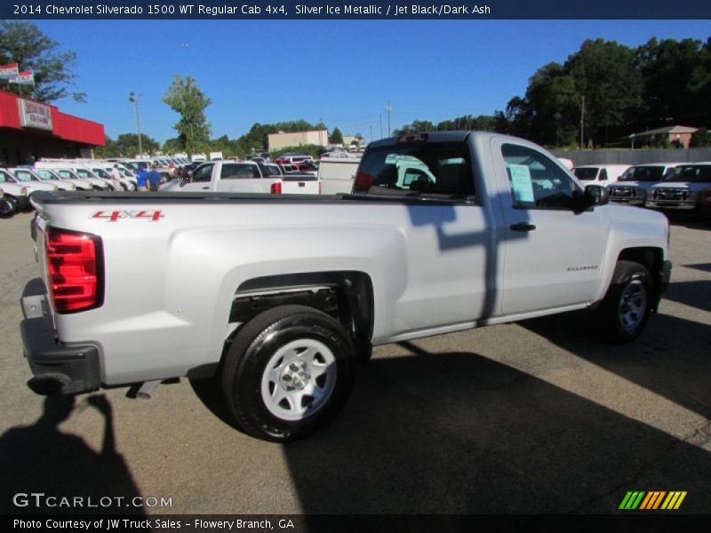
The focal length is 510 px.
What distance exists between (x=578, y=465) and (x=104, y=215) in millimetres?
2995

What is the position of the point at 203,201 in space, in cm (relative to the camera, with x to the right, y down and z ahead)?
(-89, -38, 303)

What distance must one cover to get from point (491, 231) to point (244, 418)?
221 centimetres

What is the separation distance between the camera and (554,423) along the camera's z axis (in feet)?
11.6

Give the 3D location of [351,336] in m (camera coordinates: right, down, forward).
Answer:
(-0.03, 0.50, 3.66)

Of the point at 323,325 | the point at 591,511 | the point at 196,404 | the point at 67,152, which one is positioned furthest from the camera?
the point at 67,152

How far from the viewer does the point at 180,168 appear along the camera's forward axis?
41.2 meters

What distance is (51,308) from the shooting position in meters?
2.79

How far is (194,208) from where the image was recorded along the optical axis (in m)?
2.79

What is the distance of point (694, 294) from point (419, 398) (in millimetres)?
5485

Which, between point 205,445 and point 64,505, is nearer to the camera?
point 64,505

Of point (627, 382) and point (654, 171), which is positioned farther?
point (654, 171)

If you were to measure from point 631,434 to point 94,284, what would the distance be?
3403 millimetres

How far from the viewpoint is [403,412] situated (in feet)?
12.1

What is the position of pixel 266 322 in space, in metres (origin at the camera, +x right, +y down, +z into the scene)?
(-0.53, 0.33, 3.06)

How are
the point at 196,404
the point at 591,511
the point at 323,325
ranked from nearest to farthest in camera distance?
the point at 591,511
the point at 323,325
the point at 196,404

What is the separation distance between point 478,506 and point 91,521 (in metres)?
1.97

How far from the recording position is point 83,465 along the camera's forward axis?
302 cm

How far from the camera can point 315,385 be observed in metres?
3.32

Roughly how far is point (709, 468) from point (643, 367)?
5.33 ft

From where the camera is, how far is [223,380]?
3025mm

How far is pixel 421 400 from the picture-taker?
3900mm

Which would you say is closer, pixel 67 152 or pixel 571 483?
pixel 571 483
